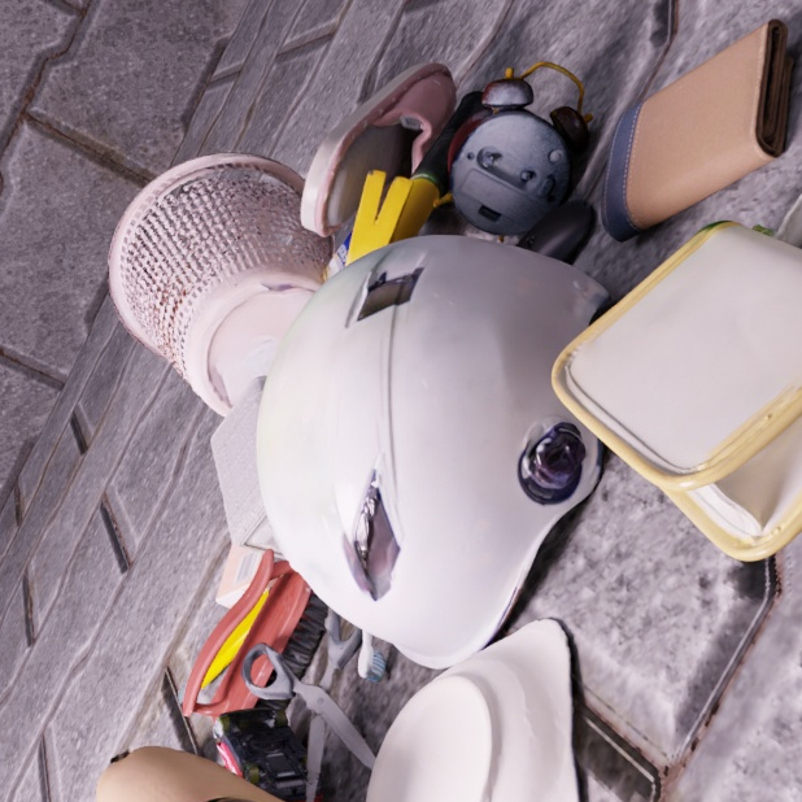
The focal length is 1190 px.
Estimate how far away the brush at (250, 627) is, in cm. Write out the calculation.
Edge pixels: (288, 562), (206, 717)
True size across the line of sight ≈ 12.9 cm
Apparent size = √((288 - 206)² + (717 - 562)²) = 175 px
Depth = focal length · true size / apparent size = 1190 · 12.9 / 175 = 87.7 cm
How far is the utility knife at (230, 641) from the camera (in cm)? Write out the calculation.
Edge pixels: (264, 590), (205, 692)
True size across the line of sight ≈ 10.0 cm
Apparent size = √((264 - 205)² + (692 - 590)²) = 118 px
Depth = focal length · true size / apparent size = 1190 · 10.0 / 118 = 100.8 cm
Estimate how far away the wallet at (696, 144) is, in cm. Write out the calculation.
Edge pixels: (600, 206), (791, 85)
True size across the line of sight ≈ 12.6 cm
Apparent size = √((791 - 600)² + (206 - 85)²) = 226 px
Depth = focal length · true size / apparent size = 1190 · 12.6 / 226 = 66.3 cm
